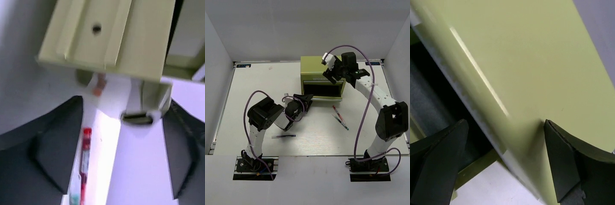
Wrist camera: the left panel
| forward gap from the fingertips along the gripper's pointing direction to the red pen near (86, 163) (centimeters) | 1.2 |
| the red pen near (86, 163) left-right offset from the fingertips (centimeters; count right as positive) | -4.9 |
